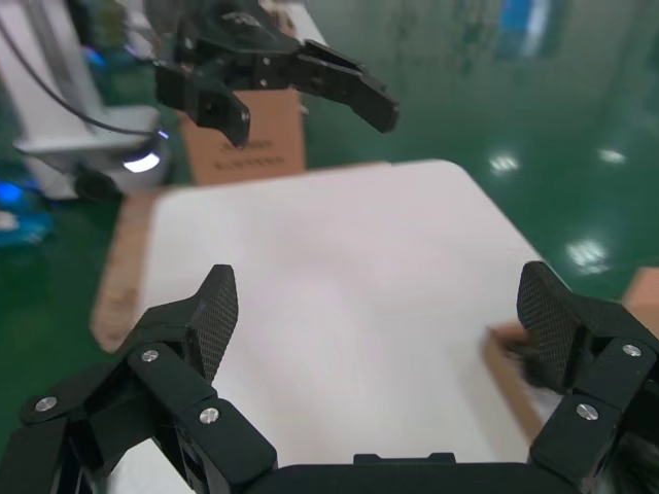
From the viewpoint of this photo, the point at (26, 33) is 1.728 m away.
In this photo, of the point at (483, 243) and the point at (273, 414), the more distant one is the point at (483, 243).
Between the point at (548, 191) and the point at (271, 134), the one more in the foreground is the point at (271, 134).
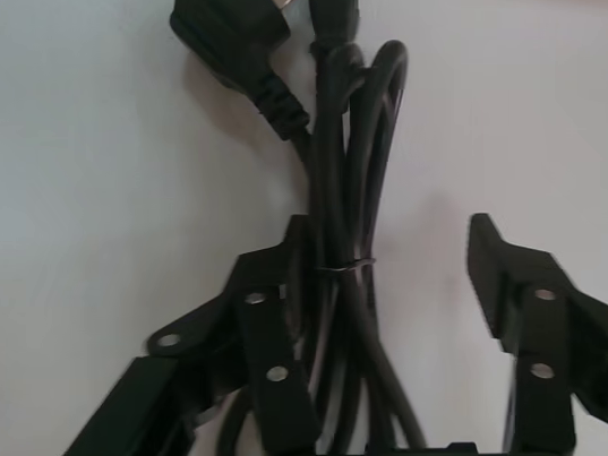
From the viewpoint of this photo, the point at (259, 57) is 0.147 m away.
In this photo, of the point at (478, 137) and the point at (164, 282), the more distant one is the point at (478, 137).
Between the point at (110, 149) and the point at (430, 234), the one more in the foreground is the point at (110, 149).
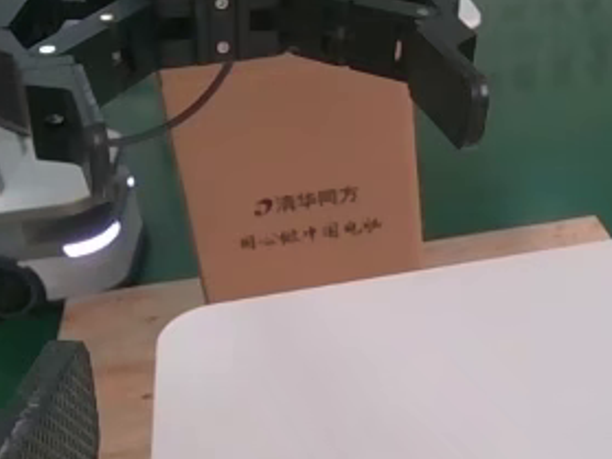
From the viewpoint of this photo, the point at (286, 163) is 1.503 m away.
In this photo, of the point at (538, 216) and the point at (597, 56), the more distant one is the point at (597, 56).
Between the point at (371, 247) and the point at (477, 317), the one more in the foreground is the point at (477, 317).
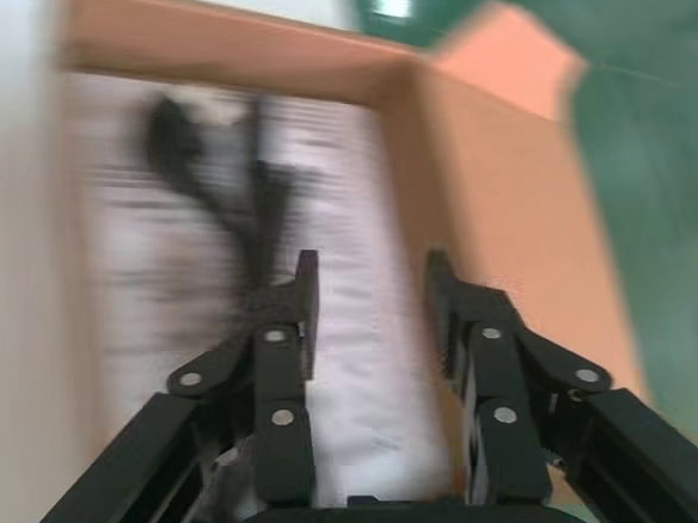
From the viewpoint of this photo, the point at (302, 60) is 0.273 m away.
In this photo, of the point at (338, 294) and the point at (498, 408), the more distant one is the point at (338, 294).
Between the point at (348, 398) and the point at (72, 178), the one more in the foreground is the point at (72, 178).
